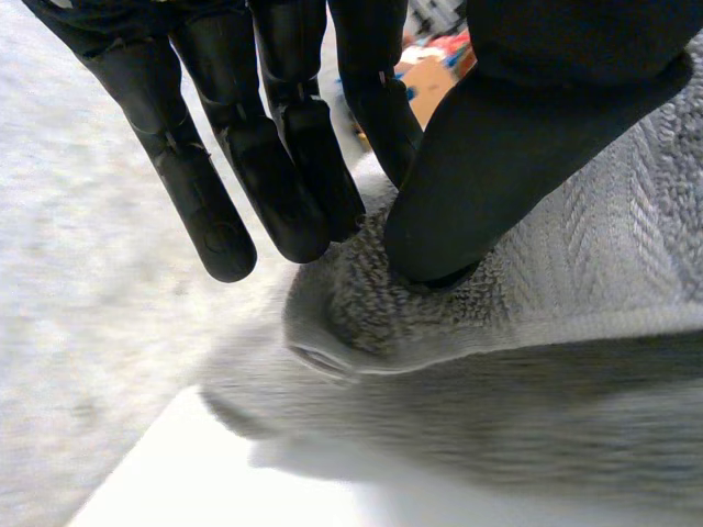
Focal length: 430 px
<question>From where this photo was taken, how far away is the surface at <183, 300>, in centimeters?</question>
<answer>64.0 centimeters</answer>
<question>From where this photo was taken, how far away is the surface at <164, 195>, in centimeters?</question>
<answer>69.5 centimeters</answer>
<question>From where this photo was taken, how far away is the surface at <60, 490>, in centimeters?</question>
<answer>44.7 centimeters</answer>
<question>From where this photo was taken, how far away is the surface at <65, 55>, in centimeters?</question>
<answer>67.1 centimeters</answer>
